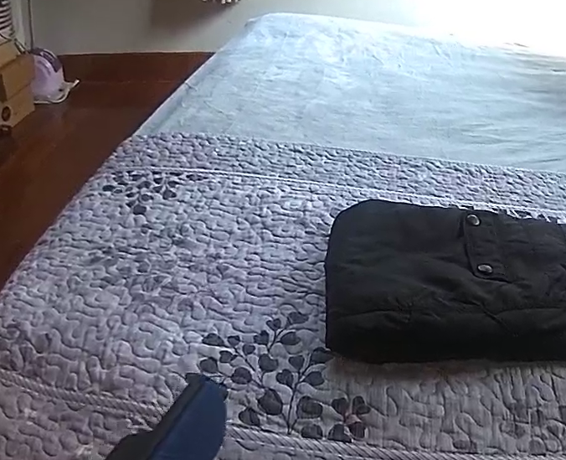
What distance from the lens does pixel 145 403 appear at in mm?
512

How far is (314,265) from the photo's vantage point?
0.685 meters

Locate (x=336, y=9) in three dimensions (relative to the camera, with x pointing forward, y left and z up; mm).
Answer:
(2175, -198, 993)

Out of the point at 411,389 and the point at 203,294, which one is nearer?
the point at 411,389

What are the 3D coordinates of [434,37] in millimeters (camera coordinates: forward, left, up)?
(1589, -485, 654)

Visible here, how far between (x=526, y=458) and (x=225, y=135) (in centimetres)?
80.4

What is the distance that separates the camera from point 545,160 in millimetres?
952

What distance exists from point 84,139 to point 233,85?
1.170 metres

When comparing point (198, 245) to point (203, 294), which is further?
point (198, 245)

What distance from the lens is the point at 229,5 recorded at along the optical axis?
2.261m

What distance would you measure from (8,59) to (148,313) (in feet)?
6.902

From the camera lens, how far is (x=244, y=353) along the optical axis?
0.560 metres

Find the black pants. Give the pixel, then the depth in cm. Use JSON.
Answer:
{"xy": [461, 284], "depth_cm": 54.6}

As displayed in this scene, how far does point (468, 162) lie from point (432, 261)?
451mm

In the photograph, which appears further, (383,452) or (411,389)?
(411,389)

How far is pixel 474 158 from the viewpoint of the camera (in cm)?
96.2

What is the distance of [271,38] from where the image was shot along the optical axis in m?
1.519

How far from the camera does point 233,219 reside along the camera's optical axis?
30.75 inches
